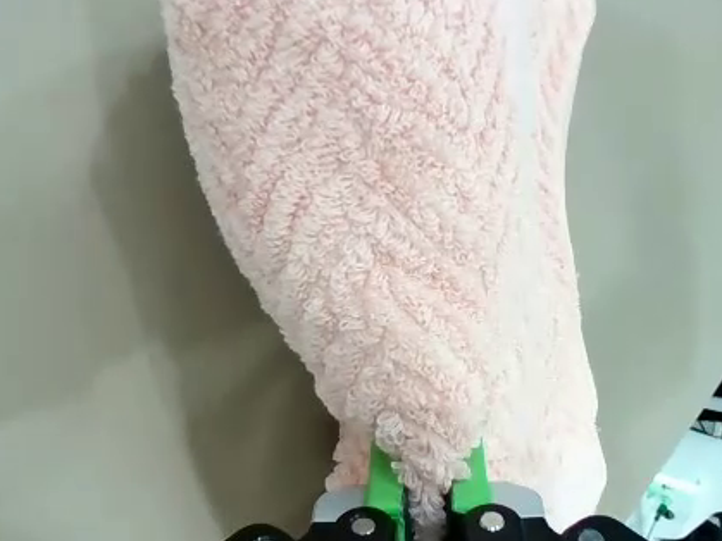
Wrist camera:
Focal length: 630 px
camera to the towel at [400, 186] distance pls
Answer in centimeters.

12 centimeters

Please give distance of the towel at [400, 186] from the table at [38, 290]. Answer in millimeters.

110 millimeters

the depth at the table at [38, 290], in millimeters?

160 millimeters

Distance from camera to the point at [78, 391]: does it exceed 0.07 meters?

yes

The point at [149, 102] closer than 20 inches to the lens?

yes

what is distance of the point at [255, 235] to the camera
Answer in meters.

0.12 meters

